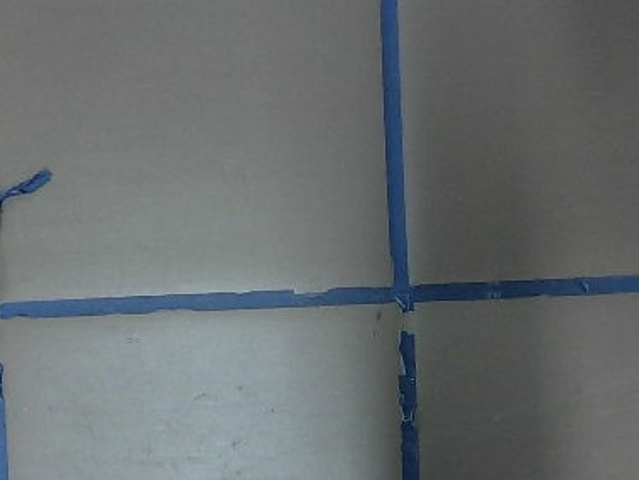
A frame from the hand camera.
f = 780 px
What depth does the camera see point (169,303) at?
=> 18 in
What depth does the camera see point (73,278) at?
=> 18 in
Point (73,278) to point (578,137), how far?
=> 12 in
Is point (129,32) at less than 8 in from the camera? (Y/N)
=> N
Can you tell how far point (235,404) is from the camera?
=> 18 in
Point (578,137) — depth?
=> 17 in
